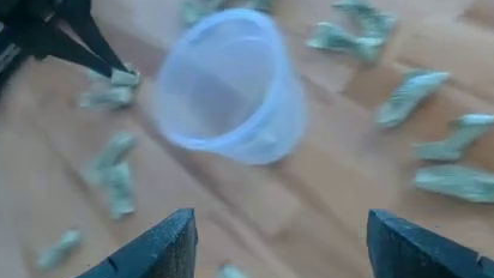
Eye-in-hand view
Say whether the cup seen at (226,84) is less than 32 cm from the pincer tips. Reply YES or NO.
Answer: YES
